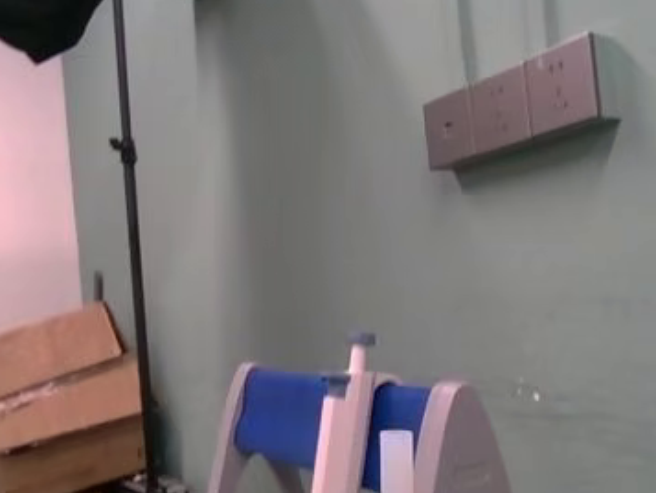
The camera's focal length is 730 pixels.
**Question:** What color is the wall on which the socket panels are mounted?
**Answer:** Muted green-grey.

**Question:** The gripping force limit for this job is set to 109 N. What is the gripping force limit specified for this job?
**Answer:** The gripping force limit is 109 N.

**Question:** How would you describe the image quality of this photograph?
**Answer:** The image is somewhat soft and low in detail, although the main shapes remain clear.

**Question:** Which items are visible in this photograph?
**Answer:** Visible are a black stand, cardboard boxes, wall-mounted socket panels, and a blue and off-white device against a green-grey wall.

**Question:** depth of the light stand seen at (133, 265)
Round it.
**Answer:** About 122 cm

